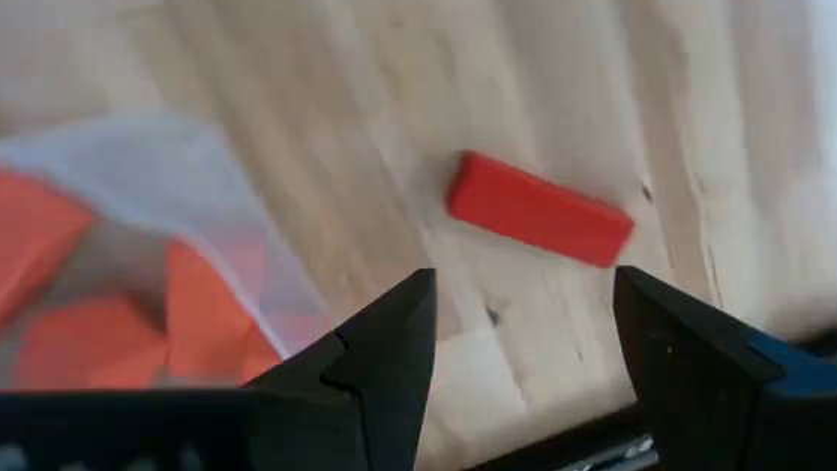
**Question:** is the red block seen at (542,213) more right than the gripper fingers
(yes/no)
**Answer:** Yes.

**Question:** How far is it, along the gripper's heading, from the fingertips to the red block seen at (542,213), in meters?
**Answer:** ~0.087 m.

